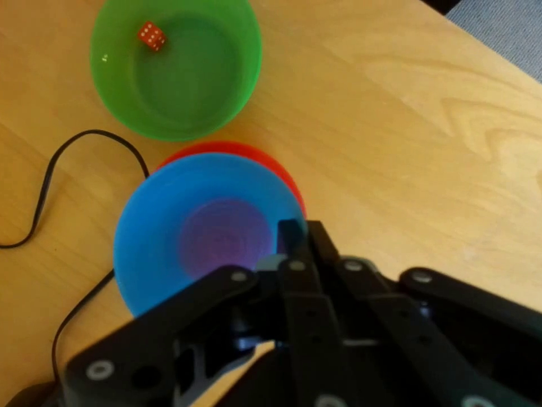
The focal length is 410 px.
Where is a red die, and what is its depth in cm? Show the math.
Position in the image: (152, 37)
Opposite edges: (142, 27), (162, 45)
Size in pixels = √((162 - 142)² + (45 - 27)²) = 27 px
Real size ≈ 2.0 cm
Depth = focal length · real size / size in pixels = 410 · 2.0 / 27 = 30.4 cm
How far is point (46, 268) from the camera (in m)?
0.357
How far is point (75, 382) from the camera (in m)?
0.080
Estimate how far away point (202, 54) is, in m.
0.324
